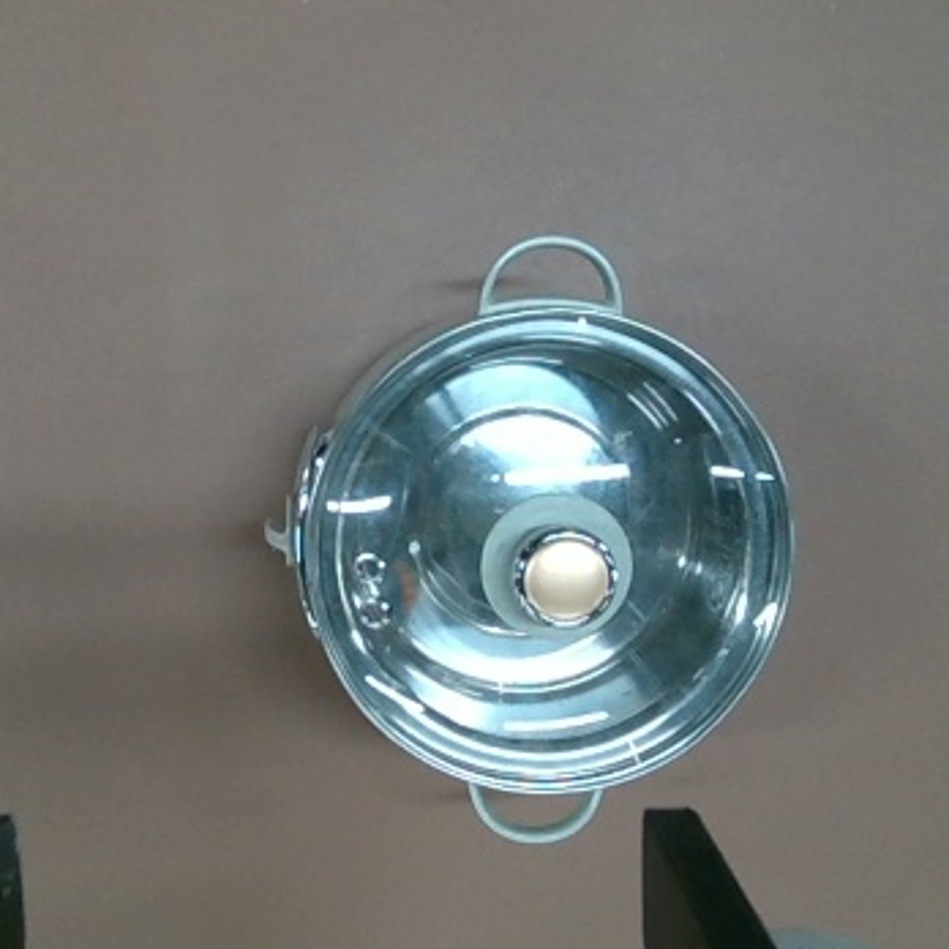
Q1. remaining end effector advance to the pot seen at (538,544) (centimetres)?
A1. Around 30.8 centimetres to go.

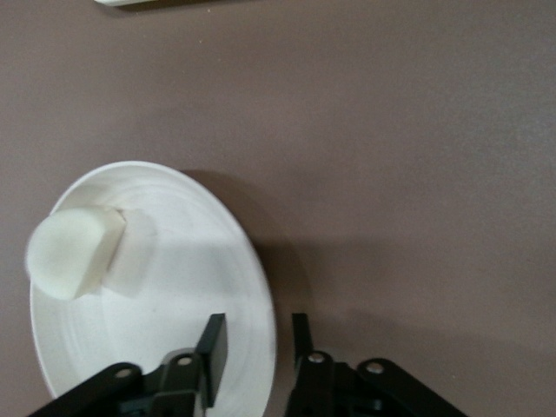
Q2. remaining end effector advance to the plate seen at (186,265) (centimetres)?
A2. Around 3.4 centimetres to go.

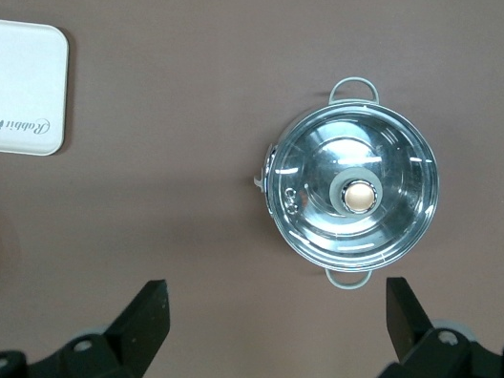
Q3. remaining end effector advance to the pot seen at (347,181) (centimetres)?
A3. Around 31.0 centimetres to go.

